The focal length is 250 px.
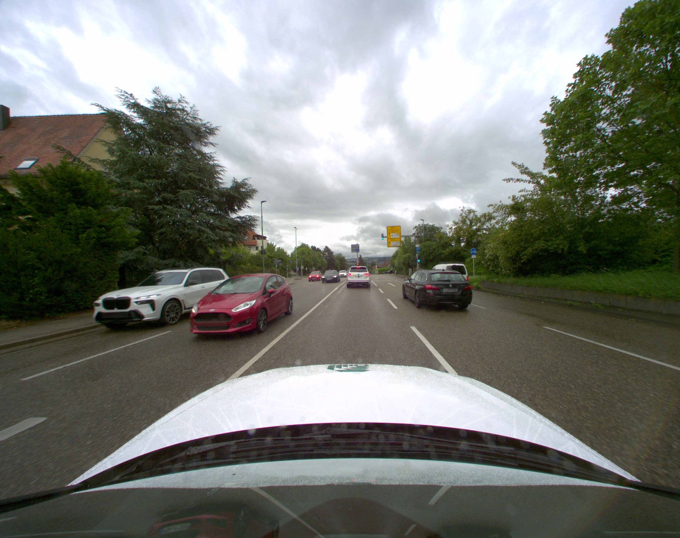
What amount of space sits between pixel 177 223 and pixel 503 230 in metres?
20.1

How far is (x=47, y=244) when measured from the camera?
8.50 meters

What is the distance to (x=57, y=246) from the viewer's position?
845cm

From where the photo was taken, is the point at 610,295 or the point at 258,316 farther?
the point at 610,295

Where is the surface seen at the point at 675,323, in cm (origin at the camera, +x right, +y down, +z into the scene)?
(865, 144, 666)

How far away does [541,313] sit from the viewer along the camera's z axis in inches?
325

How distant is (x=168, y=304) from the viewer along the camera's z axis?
788 centimetres

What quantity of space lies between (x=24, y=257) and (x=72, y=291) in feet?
6.02

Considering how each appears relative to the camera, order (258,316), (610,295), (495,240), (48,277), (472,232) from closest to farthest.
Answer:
(258,316) < (48,277) < (610,295) < (495,240) < (472,232)

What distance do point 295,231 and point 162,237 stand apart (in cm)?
3217

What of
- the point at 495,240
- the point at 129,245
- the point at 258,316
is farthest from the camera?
the point at 495,240

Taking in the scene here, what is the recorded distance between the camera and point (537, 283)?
1244 cm

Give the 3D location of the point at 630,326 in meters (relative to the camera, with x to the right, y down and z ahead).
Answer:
(7.33, 1.50, 6.54)

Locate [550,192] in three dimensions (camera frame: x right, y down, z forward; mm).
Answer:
(9854, -3509, 12162)

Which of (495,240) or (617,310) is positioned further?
(495,240)

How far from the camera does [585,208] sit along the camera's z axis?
11717mm

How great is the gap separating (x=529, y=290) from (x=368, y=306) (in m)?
8.97

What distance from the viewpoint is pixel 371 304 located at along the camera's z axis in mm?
10598

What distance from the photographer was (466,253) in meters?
30.8

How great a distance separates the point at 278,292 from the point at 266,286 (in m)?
1.12

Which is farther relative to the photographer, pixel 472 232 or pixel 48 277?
pixel 472 232

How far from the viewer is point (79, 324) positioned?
8.23m

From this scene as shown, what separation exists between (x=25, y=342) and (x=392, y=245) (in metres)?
34.1
